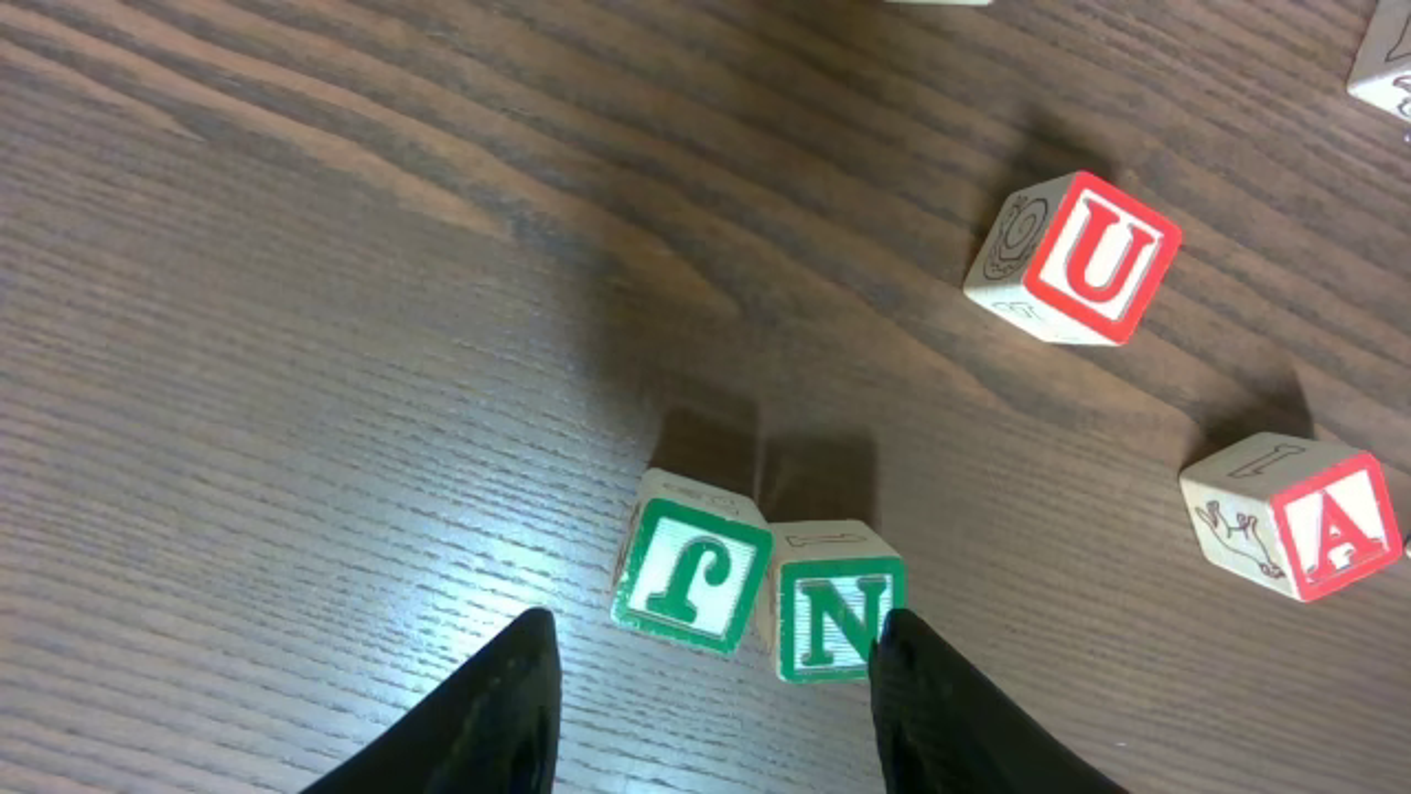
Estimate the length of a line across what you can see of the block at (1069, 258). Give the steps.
True size: about 3.9 cm
Endpoints: (997, 222), (1151, 299)
Size in pixels = sqrt((1151 - 997)^2 + (299 - 222)^2) = 172 px
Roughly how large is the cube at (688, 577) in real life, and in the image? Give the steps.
True size: about 3.5 cm
Endpoints: (671, 638), (715, 487)
Size in pixels = sqrt((715 - 671)^2 + (638 - 487)^2) = 157 px
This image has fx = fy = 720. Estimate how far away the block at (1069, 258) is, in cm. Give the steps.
Depth = focal length * true size / size in pixels = 720 * 3.9 / 172 = 16.3 cm
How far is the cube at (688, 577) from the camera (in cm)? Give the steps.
Depth = focal length * true size / size in pixels = 720 * 3.5 / 157 = 16.1 cm
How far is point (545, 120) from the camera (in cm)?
17.4
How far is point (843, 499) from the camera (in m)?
0.191
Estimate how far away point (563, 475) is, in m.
0.183
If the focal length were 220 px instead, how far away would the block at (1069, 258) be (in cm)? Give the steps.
Depth = focal length * true size / size in pixels = 220 * 3.9 / 172 = 5.0 cm
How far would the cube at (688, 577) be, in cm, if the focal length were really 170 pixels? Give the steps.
Depth = focal length * true size / size in pixels = 170 * 3.5 / 157 = 3.8 cm
